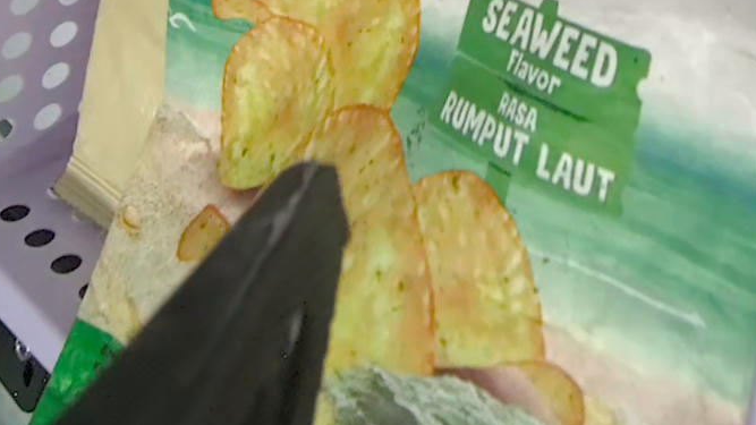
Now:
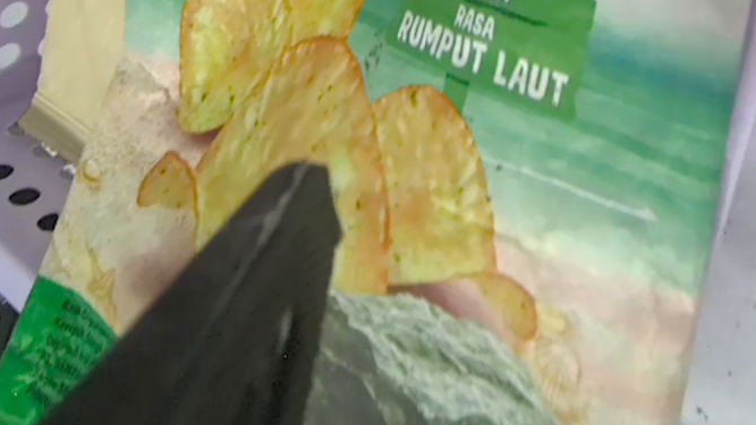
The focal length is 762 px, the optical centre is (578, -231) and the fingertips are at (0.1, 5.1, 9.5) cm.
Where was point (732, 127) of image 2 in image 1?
out of view
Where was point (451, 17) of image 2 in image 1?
[495, 104]
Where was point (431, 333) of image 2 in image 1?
[478, 416]
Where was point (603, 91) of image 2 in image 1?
[651, 190]
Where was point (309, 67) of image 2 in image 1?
[351, 136]
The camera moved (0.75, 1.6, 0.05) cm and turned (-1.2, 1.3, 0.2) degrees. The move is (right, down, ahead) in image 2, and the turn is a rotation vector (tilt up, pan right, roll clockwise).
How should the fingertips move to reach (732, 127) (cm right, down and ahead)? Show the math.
Same point in image 1: out of view, so can't triangulate
Depth ~ 14.5 cm
Right of the camera ~ 2.9 cm
Down from the camera ~ 6.4 cm
Offset = (right, down, depth) - fingertips = (2.9, 6.4, 14.5) - (0.1, 5.1, 9.5) = (2.8, 1.3, 5.0) cm
Between the fingers? no
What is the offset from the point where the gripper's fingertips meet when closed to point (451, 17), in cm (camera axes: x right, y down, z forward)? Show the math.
Same point in image 1: (495, 104)
Lens distortion: small
Without the rotation = (495, 104) rotated by (1.2, -1.3, -0.2) degrees = (479, 86)
Parallax in y = 86 - 17 = 69 px
Pixels from centre = 86 - (-231) = 317 px
Depth = (focal length * move down - pixels from centre * move ahead) / parallax = (762 * 1.6 - 317 * 0.05) / 69 = (1219.2 - 15.85) / 69 = 1203.35 / 69 = 17.4 cm
Right of the camera ~ -2.9 cm
Down from the camera ~ 5.3 cm
Offset = (right, down, depth) - fingertips = (-2.9, 5.3, 17.4) - (0.1, 5.1, 9.5) = (-3.0, 0.2, 7.9) cm
Between the fingers? no
